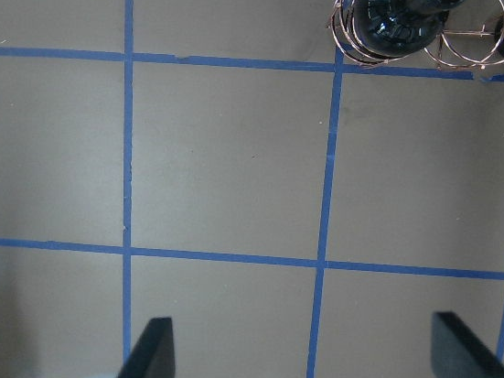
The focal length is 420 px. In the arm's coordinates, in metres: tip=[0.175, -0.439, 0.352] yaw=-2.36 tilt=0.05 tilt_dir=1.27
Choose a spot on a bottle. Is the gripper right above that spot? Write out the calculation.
Bottle: at (403, 2)
Spot straight below the gripper: (293, 180)
Offset right in the picture ≈ 0.072 m
Offset up in the picture ≈ 0.152 m
Picture right, in the arm's axes = (cos(yaw), sin(yaw)) = (cos(-2.36), sin(-2.36)) = (-0.710, -0.704)
Picture up, in the arm's axes = (-sin(yaw), cos(yaw)) = (0.704, -0.710)
Move = offset right * picture right + offset up * picture up = 0.072 * (-0.710, -0.704) + 0.152 * (0.704, -0.710) = (0.056, -0.159) m
Target = tip + move = (0.175, -0.439) + (0.056, -0.159) = (0.231, -0.598) m
Length of the move = sqrt(0.056^2 + (-0.159)^2) = 0.169 m
Lined up (within 0.02 m)? 0.169 >= 0.02, so no
